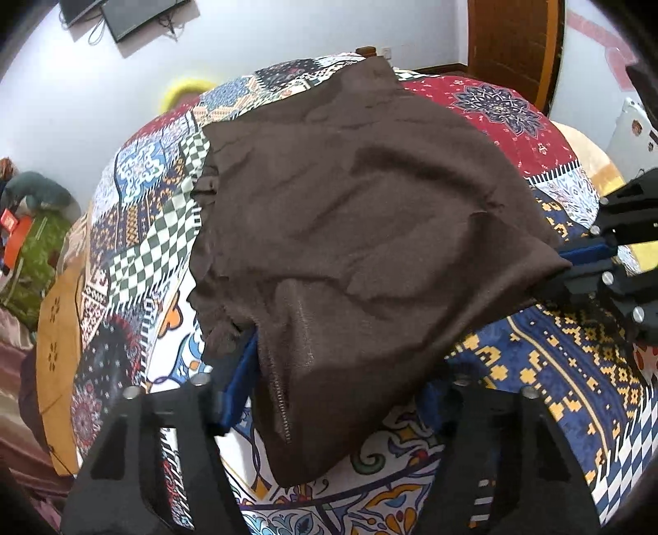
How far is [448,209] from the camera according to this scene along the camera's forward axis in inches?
5.58

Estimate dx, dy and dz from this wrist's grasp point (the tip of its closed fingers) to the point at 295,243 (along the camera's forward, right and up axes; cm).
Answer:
(1.8, -2.0, 4.8)

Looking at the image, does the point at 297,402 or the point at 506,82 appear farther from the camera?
the point at 506,82

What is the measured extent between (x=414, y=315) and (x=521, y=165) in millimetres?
200

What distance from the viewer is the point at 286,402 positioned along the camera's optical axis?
9.5 cm

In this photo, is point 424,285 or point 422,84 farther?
point 422,84

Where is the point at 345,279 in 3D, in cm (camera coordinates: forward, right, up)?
(12.9, 0.8, -0.7)

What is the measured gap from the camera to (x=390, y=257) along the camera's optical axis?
0.427 feet

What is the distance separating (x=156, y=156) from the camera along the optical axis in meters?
0.38

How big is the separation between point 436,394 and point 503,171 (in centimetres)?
16.8

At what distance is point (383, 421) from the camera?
0.10 meters

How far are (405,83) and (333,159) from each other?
7.88 inches

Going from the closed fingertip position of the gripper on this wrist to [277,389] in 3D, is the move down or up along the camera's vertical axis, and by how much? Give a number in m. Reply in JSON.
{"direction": "down", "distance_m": 0.018}

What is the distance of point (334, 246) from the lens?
0.14 meters

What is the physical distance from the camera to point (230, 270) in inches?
5.89

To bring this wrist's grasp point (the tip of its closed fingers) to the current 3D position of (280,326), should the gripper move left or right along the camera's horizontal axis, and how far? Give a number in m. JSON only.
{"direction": "left", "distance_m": 0.023}

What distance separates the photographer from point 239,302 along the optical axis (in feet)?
0.44

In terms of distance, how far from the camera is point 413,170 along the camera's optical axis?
0.16 meters

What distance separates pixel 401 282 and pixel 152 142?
1.863 feet

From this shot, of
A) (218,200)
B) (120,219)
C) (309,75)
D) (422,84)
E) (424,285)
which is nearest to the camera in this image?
(424,285)

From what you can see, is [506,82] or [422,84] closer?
[422,84]

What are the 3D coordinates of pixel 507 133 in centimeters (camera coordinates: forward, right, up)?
(18.1, 17.8, 13.2)

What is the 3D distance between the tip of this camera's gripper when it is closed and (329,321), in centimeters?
2.0

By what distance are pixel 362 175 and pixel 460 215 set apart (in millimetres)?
69

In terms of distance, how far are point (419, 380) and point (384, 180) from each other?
123 millimetres

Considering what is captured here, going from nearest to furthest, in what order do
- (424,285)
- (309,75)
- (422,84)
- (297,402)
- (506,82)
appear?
1. (297,402)
2. (424,285)
3. (422,84)
4. (309,75)
5. (506,82)

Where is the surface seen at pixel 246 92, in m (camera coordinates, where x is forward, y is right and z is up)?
(0.450, -0.189, 0.388)
